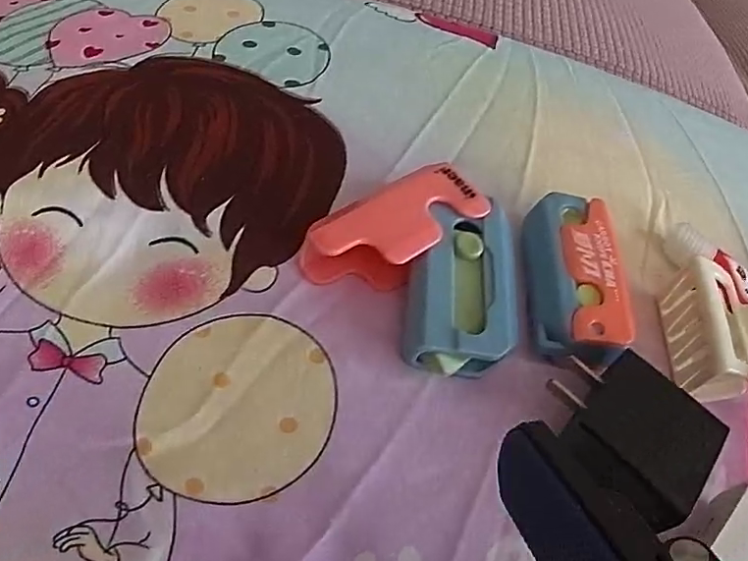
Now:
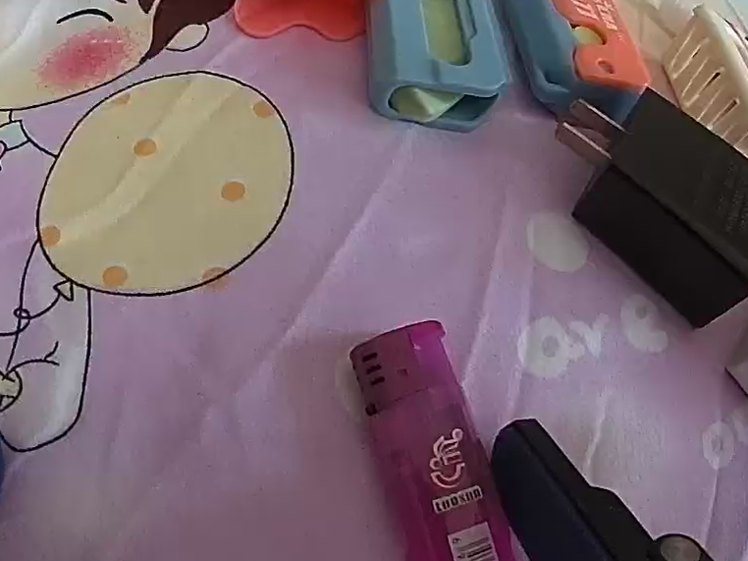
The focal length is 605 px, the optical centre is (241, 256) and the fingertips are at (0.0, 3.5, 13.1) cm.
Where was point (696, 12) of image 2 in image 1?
[692, 258]
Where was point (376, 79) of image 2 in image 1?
[408, 336]
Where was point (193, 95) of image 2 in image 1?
[262, 337]
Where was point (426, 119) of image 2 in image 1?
[444, 374]
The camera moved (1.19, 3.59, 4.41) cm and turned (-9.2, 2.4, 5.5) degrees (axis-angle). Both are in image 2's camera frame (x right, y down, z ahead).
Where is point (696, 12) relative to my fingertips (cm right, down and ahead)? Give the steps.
Match in image 1: (692, 258)
Lens distortion: too large to triangulate
Depth by eye ~ 14.7 cm
Right of the camera ~ 15.2 cm
Down from the camera ~ -8.1 cm
Offset = (right, down, depth) - fingertips = (15.2, -8.1, 14.7) - (0.0, 3.5, 13.1) = (15.2, -11.6, 1.6) cm
Between the fingers? no
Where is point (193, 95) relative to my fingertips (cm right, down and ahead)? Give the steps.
Match in image 1: (262, 337)
Lens distortion: small
Corrected for the turn = (262, 337) rotated by (9.2, -2.4, -5.5) degrees = (240, 238)
Disparity in y = 238 - 95 = 143 px
Pixels from centre = 238 - 256 = -18 px
Depth = (focal length * move down - pixels from centre * move ahead) / disparity = (605 * 3.59 - (-18) * 4.41) / 143 = (2171.95 - (-79.38)) / 143 = 2251.33 / 143 = 15.7 cm
Right of the camera = (x - centre x) * depth / focal length = (193 - 241) * 15.7 / 605 = -1.2 cm
Down from the camera = (y - centre y) * depth / focal length = (95 - 256) * 15.7 / 605 = -4.2 cm
Offset = (right, down, depth) - fingertips = (-1.2, -4.2, 15.7) - (0.0, 3.5, 13.1) = (-1.2, -7.7, 2.6) cm
Between the fingers? no
